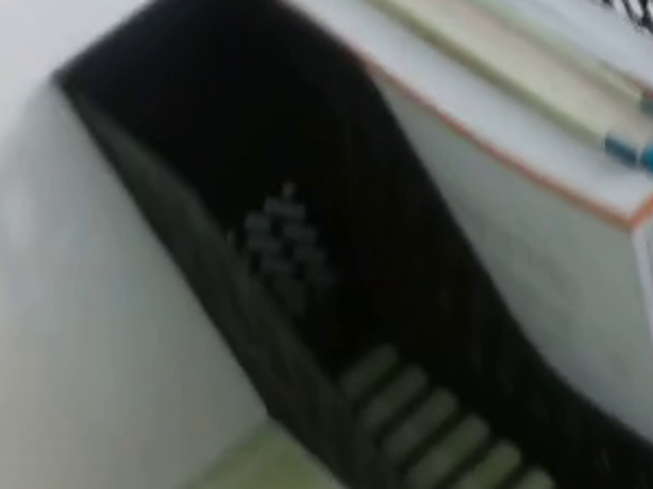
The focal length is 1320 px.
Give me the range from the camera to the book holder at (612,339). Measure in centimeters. 49.9 centimeters.
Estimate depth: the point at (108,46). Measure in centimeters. 52.8 centimeters.
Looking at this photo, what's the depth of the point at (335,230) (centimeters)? 66.2 centimeters.
